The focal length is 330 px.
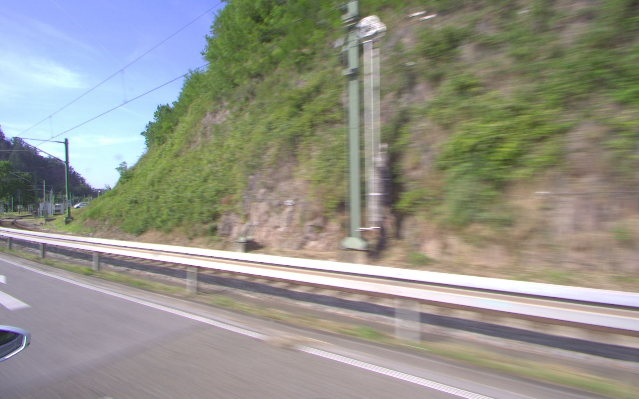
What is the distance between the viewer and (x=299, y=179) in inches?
515

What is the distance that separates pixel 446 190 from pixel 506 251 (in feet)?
7.22

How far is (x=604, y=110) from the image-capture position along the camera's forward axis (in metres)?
8.00

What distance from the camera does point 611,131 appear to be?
7.68 metres

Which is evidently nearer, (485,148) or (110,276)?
(110,276)

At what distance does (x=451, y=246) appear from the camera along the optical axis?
9101 mm

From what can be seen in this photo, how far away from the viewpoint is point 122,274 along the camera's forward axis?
7951mm

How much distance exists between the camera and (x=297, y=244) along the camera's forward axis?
12088 millimetres

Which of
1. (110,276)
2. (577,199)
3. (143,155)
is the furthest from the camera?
(143,155)

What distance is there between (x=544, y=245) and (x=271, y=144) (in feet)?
37.1

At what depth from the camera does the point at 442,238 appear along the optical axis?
9.32 m

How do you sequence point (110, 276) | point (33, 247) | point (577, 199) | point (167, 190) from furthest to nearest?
point (167, 190) → point (33, 247) → point (577, 199) → point (110, 276)

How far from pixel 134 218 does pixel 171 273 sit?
592 inches

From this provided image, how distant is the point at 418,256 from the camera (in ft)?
30.6

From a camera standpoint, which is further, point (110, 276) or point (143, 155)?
point (143, 155)

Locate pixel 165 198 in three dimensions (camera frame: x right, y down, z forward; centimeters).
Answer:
(-897, -42, 1899)

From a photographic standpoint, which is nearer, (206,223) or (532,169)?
(532,169)

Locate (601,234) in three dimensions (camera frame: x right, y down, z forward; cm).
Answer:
(643, 64, 745)

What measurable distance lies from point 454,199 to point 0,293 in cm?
1019

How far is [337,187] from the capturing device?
11.6 meters

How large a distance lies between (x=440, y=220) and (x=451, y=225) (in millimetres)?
338

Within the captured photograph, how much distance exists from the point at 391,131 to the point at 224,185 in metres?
8.72

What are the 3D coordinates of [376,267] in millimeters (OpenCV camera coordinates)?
(1653, 1742, 9598)
